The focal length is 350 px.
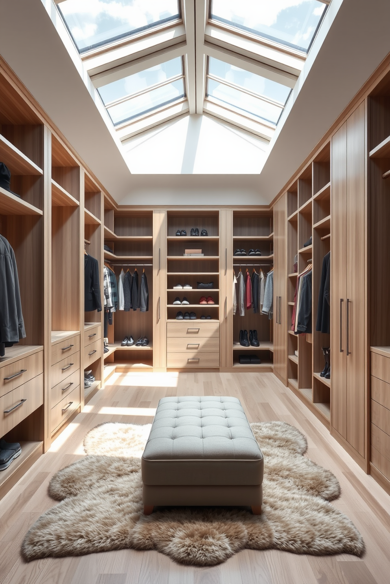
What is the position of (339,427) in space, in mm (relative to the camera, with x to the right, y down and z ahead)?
(1113, 1041, 2715)

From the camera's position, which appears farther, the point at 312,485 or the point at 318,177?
the point at 318,177

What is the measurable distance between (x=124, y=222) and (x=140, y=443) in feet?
12.7

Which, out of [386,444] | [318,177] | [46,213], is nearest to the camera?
[386,444]

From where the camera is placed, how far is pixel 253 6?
2.60 meters

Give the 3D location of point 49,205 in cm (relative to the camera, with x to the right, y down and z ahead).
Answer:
(-111, -66, 269)

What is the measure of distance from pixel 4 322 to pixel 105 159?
8.48ft

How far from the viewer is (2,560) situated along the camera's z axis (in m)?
1.52

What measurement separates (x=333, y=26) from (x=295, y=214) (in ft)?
7.37

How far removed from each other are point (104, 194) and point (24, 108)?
216 centimetres

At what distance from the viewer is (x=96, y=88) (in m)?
3.01

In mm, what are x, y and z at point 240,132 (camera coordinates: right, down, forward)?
(579, -2062, 4547)

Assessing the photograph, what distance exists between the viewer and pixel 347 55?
219 centimetres

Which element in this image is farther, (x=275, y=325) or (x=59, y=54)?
(x=275, y=325)

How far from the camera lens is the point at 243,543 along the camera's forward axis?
159cm

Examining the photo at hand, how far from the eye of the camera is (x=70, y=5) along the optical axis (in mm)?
2287

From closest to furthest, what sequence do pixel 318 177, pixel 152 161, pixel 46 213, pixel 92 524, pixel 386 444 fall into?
pixel 92 524, pixel 386 444, pixel 46 213, pixel 318 177, pixel 152 161

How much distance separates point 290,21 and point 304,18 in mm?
146

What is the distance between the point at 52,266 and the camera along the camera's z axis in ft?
11.4

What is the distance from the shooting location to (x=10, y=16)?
187cm

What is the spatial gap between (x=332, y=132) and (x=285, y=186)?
1.54m

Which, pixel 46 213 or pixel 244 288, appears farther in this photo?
pixel 244 288

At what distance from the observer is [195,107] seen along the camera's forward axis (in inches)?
169
